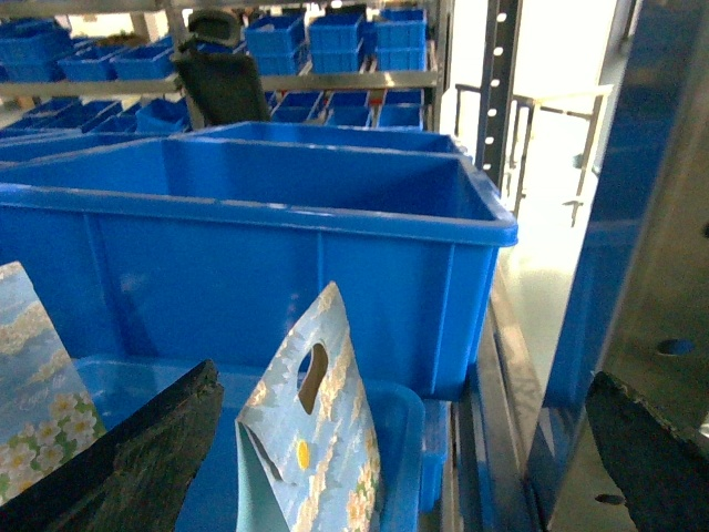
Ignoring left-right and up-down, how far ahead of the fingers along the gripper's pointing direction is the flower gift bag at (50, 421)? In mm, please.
130
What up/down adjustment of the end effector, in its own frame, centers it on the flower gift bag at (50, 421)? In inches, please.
down: 6.5
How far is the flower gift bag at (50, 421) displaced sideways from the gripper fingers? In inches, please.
left: 8.8
